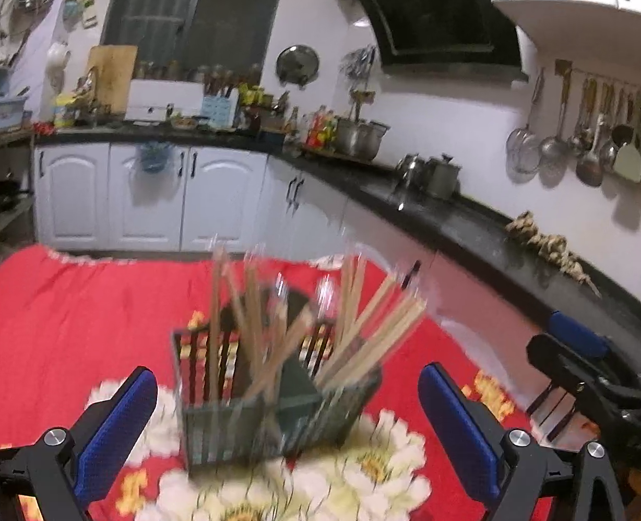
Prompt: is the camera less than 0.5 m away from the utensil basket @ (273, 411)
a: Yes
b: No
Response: a

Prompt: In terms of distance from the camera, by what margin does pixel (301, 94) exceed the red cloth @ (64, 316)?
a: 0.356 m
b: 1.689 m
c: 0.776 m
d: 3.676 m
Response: b

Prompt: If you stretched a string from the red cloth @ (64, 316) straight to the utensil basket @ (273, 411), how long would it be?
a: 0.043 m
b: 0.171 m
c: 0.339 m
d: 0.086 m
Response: c

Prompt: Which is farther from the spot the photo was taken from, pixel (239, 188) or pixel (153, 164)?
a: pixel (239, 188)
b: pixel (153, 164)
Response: a

